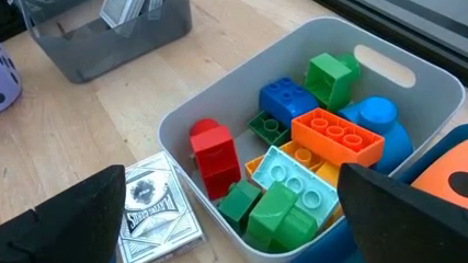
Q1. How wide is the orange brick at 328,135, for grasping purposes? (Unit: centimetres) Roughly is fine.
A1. 4 centimeters

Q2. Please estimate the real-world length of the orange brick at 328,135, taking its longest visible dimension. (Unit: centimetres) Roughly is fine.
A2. 7 centimeters

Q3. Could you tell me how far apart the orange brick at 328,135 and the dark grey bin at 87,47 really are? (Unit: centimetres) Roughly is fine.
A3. 28 centimeters

